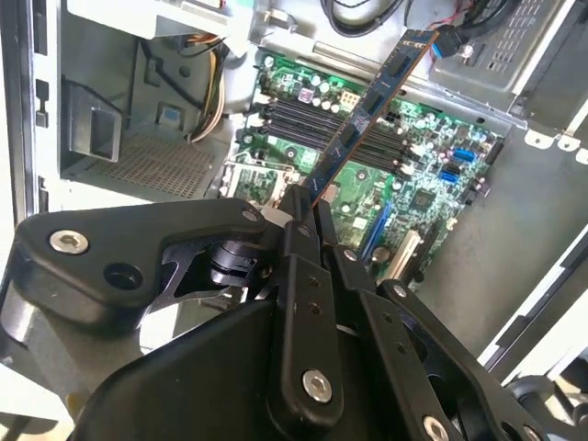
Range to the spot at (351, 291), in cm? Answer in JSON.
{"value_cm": 10.0}
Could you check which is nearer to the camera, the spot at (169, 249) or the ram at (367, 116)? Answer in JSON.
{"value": "spot at (169, 249)"}
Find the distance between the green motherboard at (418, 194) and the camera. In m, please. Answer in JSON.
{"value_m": 0.374}
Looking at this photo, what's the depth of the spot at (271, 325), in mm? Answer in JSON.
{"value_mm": 82}
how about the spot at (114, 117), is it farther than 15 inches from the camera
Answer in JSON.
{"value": false}
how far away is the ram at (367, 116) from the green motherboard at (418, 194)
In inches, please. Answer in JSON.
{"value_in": 9.7}
